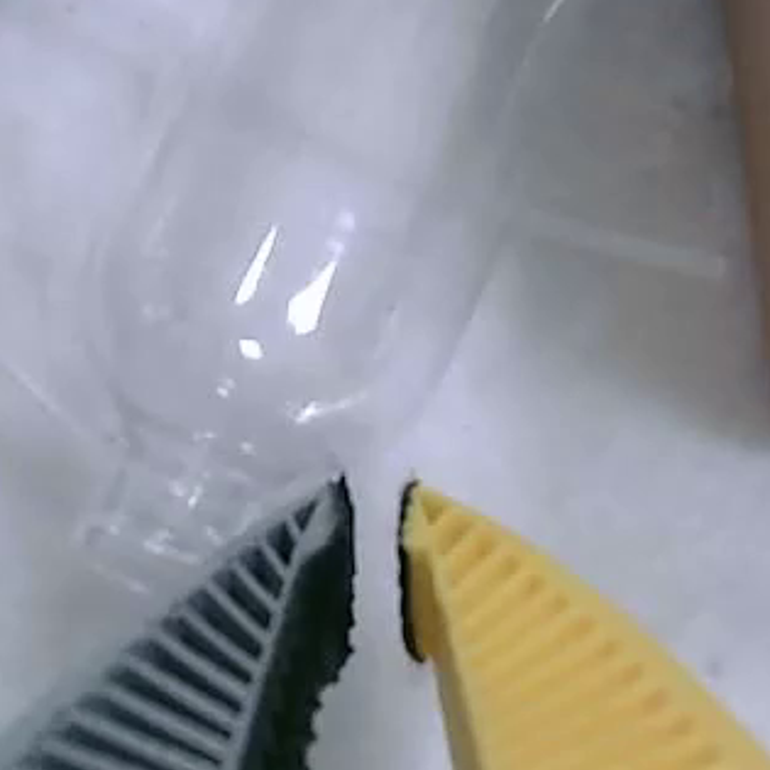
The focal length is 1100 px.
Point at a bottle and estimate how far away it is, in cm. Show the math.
Location: (294, 265)
Edge pixels: (215, 57), (503, 208)
Size in the image = √((503 − 215)² + (208 − 57)²) = 325 px
Real size ≈ 4.7 cm
Depth = focal length × real size ÷ size in the image = 1100 × 4.7 ÷ 325 = 15.9 cm
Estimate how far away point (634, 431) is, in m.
0.140
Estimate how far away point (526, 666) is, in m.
0.103
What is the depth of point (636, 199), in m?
0.145
